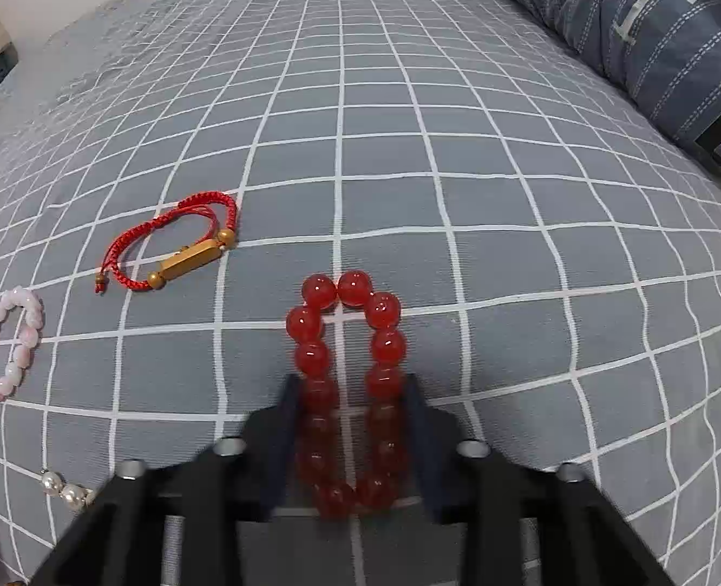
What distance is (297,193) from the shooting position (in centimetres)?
15.5

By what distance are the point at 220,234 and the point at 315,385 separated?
76 millimetres

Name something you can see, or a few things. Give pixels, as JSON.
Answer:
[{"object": "red bead bracelet", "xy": [346, 378]}]

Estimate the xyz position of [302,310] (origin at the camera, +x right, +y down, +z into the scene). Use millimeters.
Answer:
(-21, 6, 121)

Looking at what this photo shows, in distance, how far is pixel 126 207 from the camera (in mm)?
155

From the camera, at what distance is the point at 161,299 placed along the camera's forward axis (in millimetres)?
127

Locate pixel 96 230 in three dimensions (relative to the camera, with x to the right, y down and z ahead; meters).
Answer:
(-0.155, -0.038, 0.148)

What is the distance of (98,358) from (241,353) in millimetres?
73

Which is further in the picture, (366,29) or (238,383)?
(366,29)

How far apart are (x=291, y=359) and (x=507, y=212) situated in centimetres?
11.9

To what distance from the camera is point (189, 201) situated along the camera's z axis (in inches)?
5.89

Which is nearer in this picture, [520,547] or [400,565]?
[520,547]

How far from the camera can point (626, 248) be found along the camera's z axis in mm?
136

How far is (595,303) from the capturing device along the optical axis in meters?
0.124

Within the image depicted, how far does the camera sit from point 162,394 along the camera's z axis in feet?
0.358

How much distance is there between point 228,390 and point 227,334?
0.022 meters

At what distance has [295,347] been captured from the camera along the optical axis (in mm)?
118

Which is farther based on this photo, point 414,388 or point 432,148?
point 432,148
